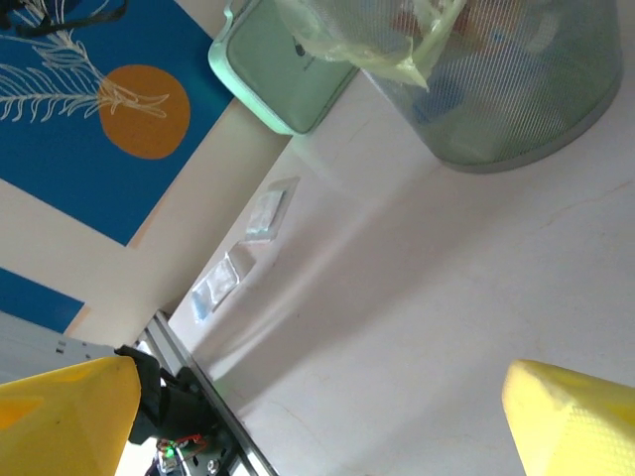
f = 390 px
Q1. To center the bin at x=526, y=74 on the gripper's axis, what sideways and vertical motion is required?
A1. right by 18.3 centimetres, up by 4.8 centimetres

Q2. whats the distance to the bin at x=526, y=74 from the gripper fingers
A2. 35.8 centimetres

